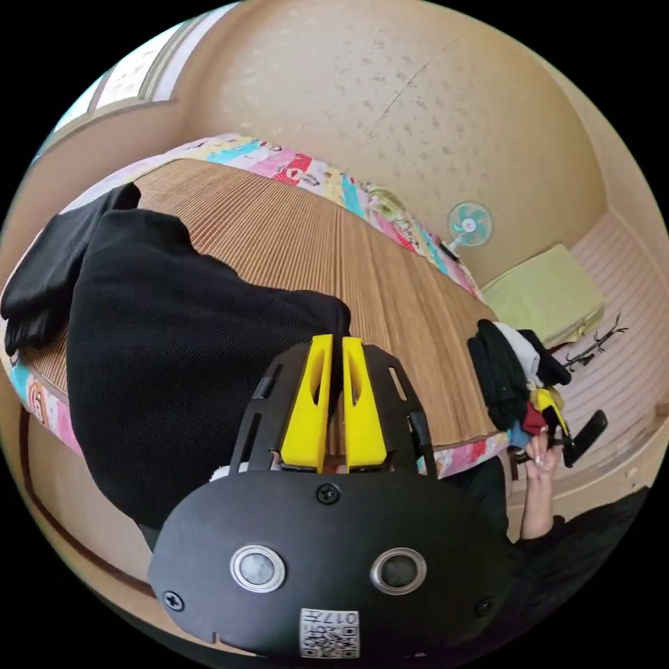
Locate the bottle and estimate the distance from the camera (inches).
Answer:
Not in the image.
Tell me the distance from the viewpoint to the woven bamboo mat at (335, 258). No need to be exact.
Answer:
About 20 in.
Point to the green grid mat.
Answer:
No green grid mat visible.
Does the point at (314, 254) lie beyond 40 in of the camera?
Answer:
Nope.
